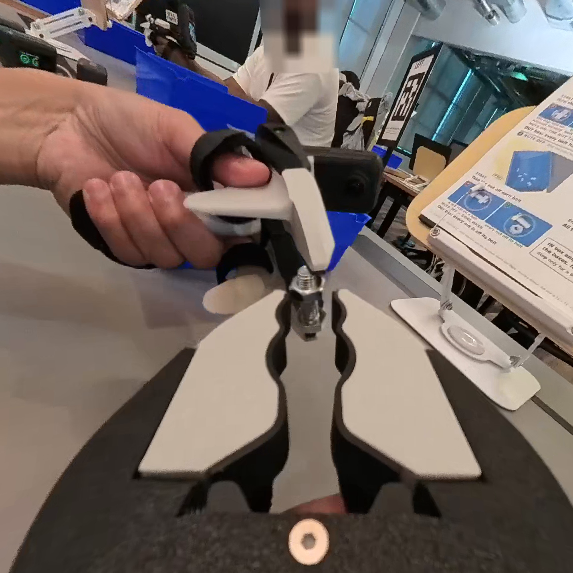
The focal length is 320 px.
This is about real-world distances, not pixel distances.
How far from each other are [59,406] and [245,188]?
174 mm

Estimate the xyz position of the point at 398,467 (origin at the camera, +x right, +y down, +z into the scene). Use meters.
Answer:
(0.022, 0.036, 0.058)

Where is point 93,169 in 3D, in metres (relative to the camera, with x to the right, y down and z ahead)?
(-0.109, -0.065, 0.204)

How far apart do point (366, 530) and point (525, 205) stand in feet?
1.51

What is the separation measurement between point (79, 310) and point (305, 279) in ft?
0.74

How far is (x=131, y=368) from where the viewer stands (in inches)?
9.63

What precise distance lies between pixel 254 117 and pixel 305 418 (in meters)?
0.94

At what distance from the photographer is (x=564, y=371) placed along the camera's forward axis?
2.46 m

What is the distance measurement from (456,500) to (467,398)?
0.03 meters

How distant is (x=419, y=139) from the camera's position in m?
2.74

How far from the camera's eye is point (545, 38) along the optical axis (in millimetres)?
4237

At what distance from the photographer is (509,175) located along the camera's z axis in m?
0.41

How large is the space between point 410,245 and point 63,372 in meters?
3.96

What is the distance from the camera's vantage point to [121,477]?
61mm

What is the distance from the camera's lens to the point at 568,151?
38.4 cm

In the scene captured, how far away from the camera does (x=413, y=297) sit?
559 millimetres

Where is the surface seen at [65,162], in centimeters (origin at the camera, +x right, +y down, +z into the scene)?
(-12.1, -6.7, 19.9)

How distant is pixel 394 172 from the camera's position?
9.854 feet
